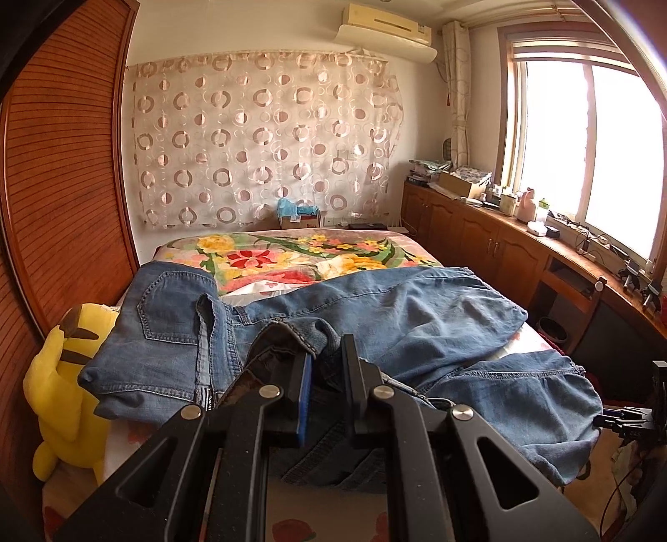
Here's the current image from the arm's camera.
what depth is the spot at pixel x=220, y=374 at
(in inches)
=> 10.4in
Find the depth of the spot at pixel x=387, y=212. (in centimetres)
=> 223.9cm
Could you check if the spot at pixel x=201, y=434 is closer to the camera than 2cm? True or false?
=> false
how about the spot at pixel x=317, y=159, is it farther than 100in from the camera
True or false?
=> false
